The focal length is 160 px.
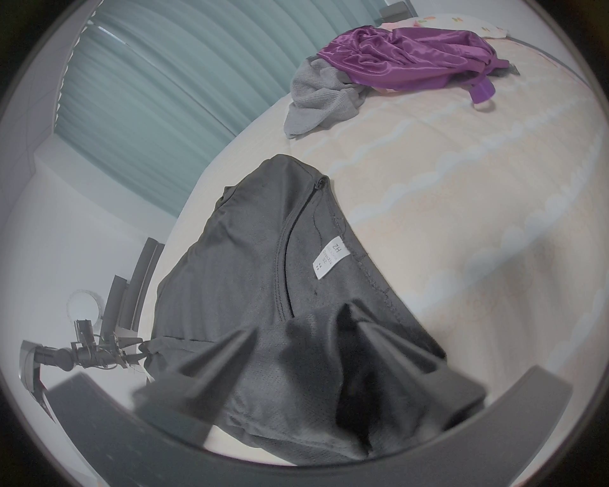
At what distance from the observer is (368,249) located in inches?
4.58

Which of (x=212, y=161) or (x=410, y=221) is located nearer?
(x=410, y=221)

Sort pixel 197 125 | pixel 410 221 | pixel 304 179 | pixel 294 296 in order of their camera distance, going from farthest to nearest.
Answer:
pixel 197 125 → pixel 304 179 → pixel 294 296 → pixel 410 221

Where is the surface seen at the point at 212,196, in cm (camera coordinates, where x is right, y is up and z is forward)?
(-29.1, 14.8, 46.7)

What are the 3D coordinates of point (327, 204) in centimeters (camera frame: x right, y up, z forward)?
(2.2, 3.7, 15.4)

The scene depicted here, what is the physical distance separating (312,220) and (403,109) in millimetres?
197

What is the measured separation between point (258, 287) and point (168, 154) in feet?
6.879

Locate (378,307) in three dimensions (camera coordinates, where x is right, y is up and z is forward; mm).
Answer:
(45, -38, 91)

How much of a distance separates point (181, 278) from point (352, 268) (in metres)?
0.369

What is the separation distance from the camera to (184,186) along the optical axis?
5.604 feet

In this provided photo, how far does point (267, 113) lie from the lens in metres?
0.782

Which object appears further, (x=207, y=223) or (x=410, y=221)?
(x=207, y=223)

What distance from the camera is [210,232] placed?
0.283 m

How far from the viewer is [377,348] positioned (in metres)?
0.065

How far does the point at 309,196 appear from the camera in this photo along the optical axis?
0.173 metres

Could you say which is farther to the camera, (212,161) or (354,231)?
(212,161)

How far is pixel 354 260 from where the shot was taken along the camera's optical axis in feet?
0.368

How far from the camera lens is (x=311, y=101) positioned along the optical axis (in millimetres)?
222

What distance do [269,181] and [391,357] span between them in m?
0.234

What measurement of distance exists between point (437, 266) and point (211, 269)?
0.276 meters

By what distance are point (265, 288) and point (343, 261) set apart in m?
0.082

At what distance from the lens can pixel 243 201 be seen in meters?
0.251

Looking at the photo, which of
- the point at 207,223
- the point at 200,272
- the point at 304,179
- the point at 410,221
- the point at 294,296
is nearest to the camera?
the point at 410,221
